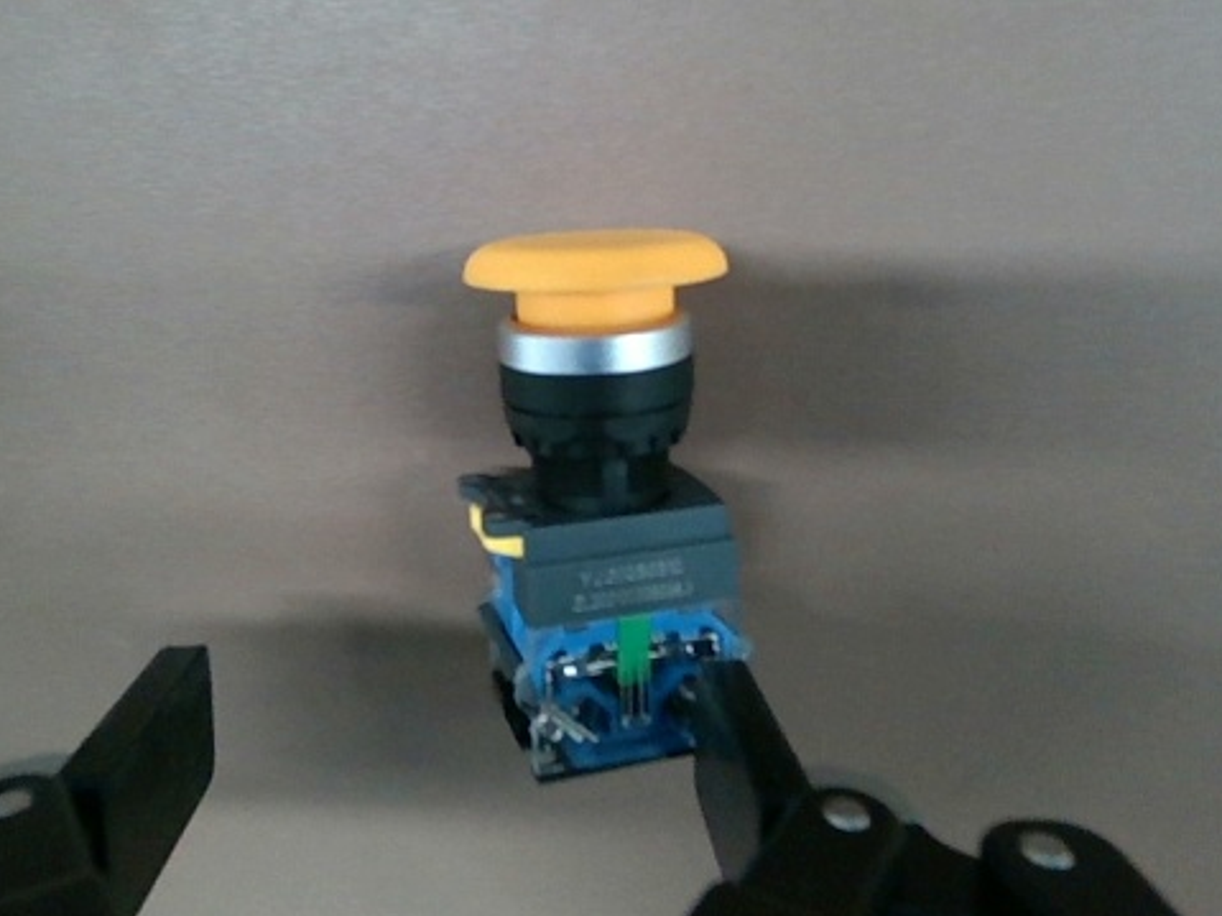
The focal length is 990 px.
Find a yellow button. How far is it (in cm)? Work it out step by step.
Location: (575, 279)
Edge pixels: (465, 281), (702, 281)
Size in pixels = 702 − 465 = 237 px
Actual size ≈ 3.5 cm
Depth = focal length × actual size / size in pixels = 990 × 3.5 / 237 = 14.6 cm
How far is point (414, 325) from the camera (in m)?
0.174
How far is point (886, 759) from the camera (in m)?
0.181
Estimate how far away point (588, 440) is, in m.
0.144
